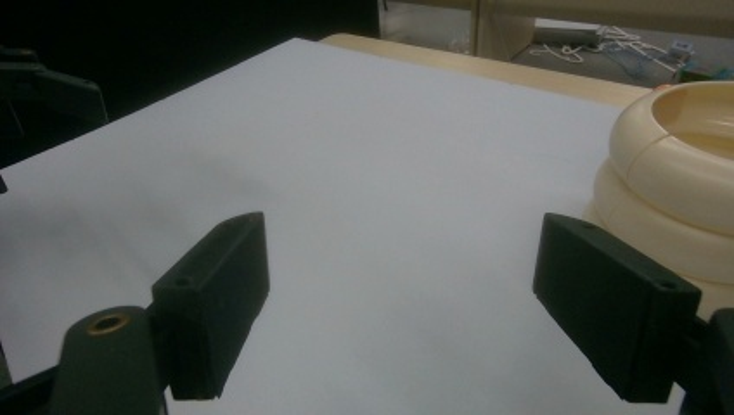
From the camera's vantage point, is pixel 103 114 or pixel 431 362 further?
pixel 103 114

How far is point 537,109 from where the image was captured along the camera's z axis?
391mm

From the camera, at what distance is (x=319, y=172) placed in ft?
1.178

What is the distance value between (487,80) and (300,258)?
0.319 meters

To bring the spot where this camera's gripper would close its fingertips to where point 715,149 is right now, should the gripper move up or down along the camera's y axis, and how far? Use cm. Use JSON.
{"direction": "up", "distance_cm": 4.1}

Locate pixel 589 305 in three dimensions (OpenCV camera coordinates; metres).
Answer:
(0.048, 0.021, 0.081)

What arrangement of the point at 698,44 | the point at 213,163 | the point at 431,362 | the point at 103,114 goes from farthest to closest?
the point at 698,44, the point at 213,163, the point at 103,114, the point at 431,362

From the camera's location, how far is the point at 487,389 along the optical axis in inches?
7.81

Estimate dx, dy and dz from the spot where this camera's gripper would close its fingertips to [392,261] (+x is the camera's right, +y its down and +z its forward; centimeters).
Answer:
(1.0, 3.3, 15.7)

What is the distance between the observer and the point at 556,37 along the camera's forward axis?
6.951ft

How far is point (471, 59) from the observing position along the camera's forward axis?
0.549 meters

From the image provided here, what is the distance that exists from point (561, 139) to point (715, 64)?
2010 millimetres

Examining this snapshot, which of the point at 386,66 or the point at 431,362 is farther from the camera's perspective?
the point at 386,66

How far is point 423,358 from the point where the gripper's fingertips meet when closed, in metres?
0.133

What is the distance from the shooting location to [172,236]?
31.9 cm

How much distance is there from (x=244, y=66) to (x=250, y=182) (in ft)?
0.991

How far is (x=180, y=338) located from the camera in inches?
2.52

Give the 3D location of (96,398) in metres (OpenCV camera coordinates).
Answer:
(-0.033, 0.023, 0.045)

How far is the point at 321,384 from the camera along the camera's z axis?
212 mm

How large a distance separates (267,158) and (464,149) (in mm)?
198

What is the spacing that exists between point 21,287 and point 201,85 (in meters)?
0.348

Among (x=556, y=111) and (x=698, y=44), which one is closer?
(x=556, y=111)

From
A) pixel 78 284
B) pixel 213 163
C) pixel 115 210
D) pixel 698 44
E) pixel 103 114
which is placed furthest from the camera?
pixel 698 44

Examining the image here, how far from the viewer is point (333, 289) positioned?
25.9cm

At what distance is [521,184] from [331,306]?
185 mm

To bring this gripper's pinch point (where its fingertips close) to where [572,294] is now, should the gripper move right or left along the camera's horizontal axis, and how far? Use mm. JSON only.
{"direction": "right", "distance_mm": 39}

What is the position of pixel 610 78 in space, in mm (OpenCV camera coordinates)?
(1168, -617, 1789)
